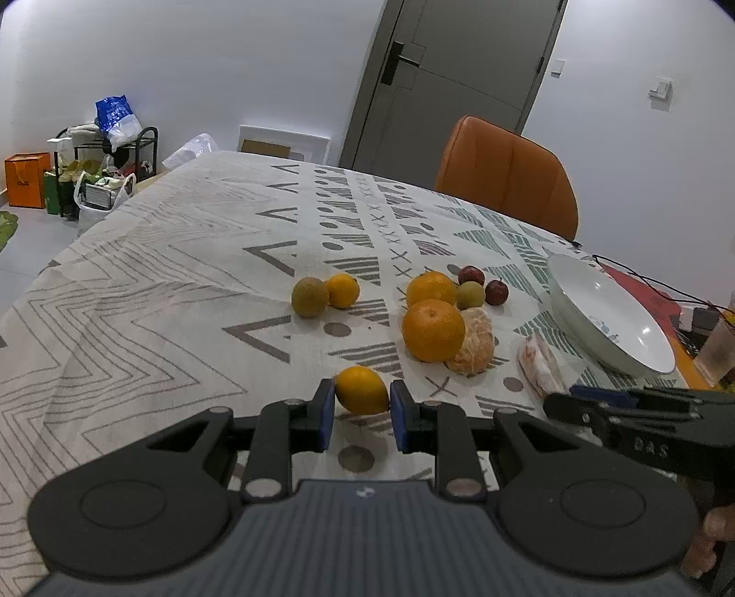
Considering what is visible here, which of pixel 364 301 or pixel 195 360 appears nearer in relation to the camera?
pixel 195 360

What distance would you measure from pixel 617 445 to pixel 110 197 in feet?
5.672

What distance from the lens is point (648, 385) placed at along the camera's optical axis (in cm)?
28.3

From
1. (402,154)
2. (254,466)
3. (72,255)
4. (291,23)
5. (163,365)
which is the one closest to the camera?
(254,466)

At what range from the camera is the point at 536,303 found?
335 mm

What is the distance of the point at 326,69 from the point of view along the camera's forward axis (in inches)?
52.49

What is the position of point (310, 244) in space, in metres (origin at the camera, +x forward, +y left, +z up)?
(0.288, 0.046, 0.053)

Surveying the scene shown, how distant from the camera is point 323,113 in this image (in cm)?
147.3

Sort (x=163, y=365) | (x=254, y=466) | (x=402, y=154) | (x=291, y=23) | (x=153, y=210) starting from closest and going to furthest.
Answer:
1. (x=254, y=466)
2. (x=163, y=365)
3. (x=153, y=210)
4. (x=291, y=23)
5. (x=402, y=154)

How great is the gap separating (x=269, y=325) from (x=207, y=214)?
0.160m

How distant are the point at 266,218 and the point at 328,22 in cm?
151.3

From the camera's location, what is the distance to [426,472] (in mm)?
158

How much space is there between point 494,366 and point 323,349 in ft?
0.420

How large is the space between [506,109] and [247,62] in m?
1.340

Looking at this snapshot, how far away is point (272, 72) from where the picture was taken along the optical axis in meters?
1.312

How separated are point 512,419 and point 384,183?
18.77 inches

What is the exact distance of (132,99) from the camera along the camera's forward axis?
4.074 ft

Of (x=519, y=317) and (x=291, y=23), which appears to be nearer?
(x=519, y=317)

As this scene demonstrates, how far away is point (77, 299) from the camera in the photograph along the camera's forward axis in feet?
0.559

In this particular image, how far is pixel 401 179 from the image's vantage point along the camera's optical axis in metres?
1.708

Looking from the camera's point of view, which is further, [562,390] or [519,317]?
[519,317]

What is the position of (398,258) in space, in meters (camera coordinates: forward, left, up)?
(0.309, -0.031, 0.044)

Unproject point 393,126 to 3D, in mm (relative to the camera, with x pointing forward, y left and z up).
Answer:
(1533, -145, 902)
